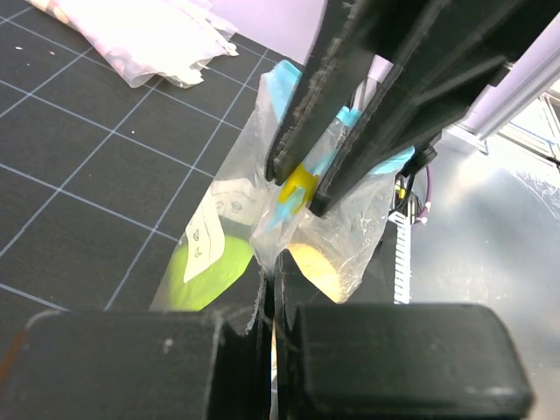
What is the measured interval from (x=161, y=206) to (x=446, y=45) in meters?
0.36

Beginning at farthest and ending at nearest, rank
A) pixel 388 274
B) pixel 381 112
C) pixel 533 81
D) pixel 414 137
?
pixel 533 81 → pixel 388 274 → pixel 414 137 → pixel 381 112

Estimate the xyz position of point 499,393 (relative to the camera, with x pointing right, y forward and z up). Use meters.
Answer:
(0.019, 0.030, -0.016)

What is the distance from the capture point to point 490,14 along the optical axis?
0.265 feet

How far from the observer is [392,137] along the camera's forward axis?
0.11 meters

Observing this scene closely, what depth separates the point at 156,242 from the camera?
369 millimetres

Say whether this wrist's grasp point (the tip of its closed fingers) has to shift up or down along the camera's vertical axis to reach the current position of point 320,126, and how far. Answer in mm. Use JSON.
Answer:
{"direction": "up", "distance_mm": 46}

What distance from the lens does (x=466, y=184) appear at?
626 mm

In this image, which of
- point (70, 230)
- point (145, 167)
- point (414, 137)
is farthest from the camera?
point (145, 167)

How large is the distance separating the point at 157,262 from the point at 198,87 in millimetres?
297

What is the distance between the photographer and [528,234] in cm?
60.2

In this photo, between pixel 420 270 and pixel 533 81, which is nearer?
pixel 420 270

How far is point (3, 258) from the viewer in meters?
0.31

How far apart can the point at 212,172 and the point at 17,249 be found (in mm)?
221

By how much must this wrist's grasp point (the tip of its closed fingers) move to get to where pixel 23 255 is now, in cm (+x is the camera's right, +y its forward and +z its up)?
(-23.8, 16.9, -2.2)

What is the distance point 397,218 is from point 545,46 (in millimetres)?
431

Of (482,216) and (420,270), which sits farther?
(482,216)

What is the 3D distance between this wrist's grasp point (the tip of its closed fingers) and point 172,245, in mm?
252

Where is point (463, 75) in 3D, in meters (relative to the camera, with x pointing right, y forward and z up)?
(0.057, 0.106, 0.042)

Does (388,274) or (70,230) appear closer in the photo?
(70,230)

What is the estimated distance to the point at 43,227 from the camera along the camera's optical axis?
1.107ft

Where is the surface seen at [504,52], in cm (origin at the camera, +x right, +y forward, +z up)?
(7.5, 11.4, 5.3)

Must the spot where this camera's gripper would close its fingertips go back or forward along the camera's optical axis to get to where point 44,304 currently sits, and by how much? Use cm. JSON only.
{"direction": "forward", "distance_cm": 15.3}

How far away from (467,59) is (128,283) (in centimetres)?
33.2

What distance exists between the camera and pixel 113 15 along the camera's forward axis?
0.52 m

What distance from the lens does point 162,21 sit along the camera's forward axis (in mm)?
565

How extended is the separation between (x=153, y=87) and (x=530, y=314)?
641mm
